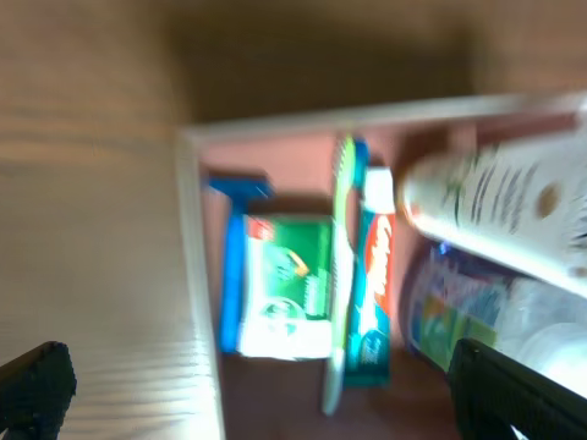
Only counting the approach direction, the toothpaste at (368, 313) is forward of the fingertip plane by 14.2 cm.
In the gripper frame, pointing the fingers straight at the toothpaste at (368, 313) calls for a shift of 8.0 cm to the right and 10.2 cm down.
